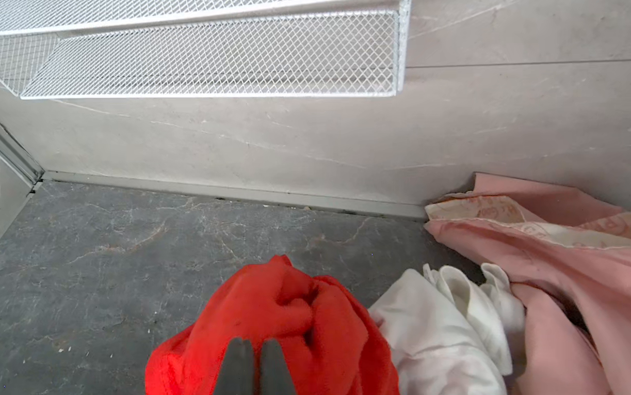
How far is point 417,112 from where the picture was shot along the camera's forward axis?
0.441m

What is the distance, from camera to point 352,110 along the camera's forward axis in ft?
1.485

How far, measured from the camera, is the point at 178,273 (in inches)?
20.74

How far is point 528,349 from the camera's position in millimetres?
352

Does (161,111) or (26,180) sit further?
(26,180)

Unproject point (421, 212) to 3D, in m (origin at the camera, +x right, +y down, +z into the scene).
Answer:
(0.151, 0.017, 0.554)

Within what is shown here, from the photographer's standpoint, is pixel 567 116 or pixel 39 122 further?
pixel 39 122

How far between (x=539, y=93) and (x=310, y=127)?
0.837 feet

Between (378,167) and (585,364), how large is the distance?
281mm

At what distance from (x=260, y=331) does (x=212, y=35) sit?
1.065 ft

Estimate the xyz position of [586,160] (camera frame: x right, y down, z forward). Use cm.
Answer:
(31.0, -4.5, 46.5)

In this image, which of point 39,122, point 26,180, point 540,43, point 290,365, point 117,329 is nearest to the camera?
point 290,365

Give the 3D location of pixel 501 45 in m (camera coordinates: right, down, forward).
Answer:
(0.178, -0.141, 0.362)

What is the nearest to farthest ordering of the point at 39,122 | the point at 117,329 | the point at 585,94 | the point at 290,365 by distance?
the point at 290,365, the point at 585,94, the point at 117,329, the point at 39,122

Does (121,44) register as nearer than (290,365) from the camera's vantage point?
No

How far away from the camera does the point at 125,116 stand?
0.525 meters

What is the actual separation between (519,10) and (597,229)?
0.704 feet

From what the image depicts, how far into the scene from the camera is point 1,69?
1.062ft

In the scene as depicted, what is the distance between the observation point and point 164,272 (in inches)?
20.81

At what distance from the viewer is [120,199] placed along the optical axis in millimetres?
616

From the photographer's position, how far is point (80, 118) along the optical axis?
21.50 inches

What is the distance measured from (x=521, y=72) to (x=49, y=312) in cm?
70.0

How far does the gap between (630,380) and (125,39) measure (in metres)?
0.537
